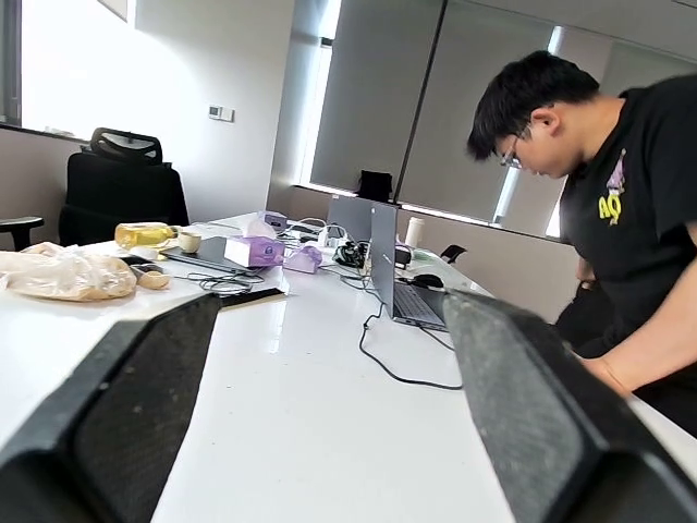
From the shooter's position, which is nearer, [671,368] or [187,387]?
[187,387]

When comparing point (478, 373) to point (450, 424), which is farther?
point (450, 424)

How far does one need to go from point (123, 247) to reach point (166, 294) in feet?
0.859

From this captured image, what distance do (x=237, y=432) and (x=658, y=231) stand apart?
71.2 centimetres

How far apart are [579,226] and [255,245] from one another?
0.719 metres

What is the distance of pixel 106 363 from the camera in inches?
2.39

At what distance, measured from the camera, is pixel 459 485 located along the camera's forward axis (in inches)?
12.41

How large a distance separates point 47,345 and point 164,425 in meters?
0.424

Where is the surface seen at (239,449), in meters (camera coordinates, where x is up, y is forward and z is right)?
(-0.152, 0.298, -0.091)

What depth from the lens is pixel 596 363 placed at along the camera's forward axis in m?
0.619

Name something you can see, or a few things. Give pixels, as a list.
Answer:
- black cable (399, 378)

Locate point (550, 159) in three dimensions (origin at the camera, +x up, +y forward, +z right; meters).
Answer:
(0.261, 0.718, 0.456)

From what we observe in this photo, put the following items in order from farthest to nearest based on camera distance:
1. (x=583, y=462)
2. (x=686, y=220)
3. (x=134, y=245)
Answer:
(x=134, y=245) > (x=686, y=220) > (x=583, y=462)

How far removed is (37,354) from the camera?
1.170 ft

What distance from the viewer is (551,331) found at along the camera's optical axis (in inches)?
2.70

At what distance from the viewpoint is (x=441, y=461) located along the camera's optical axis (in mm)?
341

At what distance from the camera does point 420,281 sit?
1.061 meters

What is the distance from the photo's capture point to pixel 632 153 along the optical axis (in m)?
0.581
